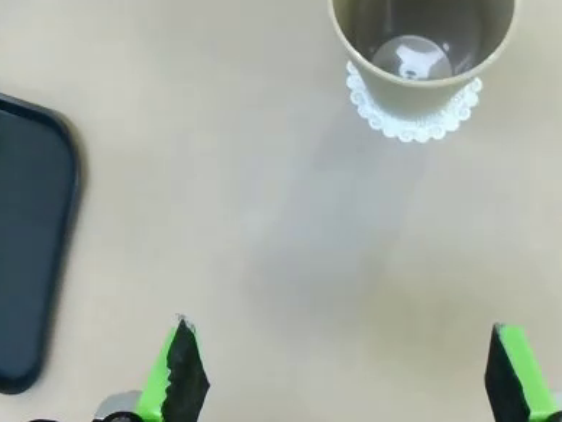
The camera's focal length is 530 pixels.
depth to the point at (526, 100) ... 0.346 meters
direct distance the point at (336, 311)–the point at (271, 226) ... 0.078 meters
measured distance the point at (64, 354) to the point at (216, 309) ... 0.155 meters
viewer distance to the point at (336, 311) ... 0.378 meters
point-to-point distance the point at (7, 81)–the point at (267, 152) ... 0.263 meters
